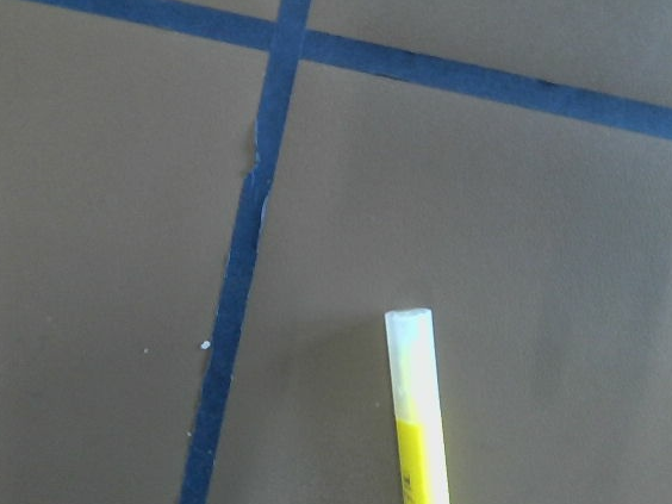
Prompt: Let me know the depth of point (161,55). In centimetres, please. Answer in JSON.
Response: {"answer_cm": 18.8}

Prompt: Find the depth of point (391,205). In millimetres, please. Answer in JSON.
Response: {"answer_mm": 189}

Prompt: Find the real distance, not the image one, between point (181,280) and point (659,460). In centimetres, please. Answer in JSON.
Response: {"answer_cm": 18.0}

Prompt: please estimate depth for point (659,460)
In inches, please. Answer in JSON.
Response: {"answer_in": 7.6}

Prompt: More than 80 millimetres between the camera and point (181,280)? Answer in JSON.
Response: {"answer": true}

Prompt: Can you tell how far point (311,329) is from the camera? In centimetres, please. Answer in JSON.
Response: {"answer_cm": 19.2}

